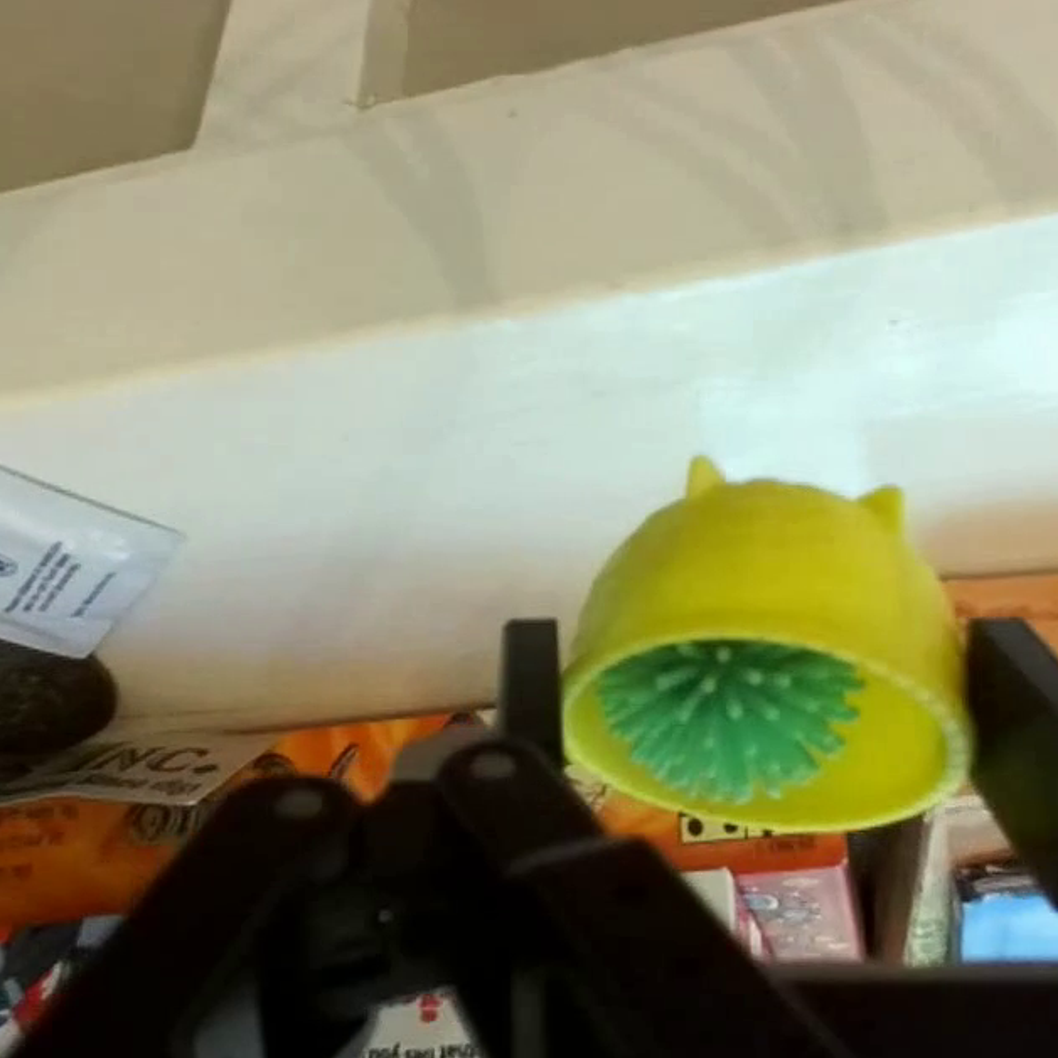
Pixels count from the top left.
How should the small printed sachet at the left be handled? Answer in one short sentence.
Pinch it gently by an edge so that it doesn't crumple or burst.

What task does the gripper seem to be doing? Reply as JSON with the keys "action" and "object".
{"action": "holding or moving", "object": "yellow cup-shaped item with green bristles inside"}

What's the actual width across the yellow vessel @ [765, 565]?
4.8 cm.

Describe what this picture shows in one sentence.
A dark gripper has a yellow, eared, cup-shaped item with green bristles between its jaws, with a pale surface and colourful printed packages behind it.

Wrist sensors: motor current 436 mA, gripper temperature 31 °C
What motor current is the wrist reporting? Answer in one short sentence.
The motor current is 436 mA.

Who is nearer to the camera, the thing @ [469, 438] or the yellow vessel @ [765, 565]?
The yellow vessel.

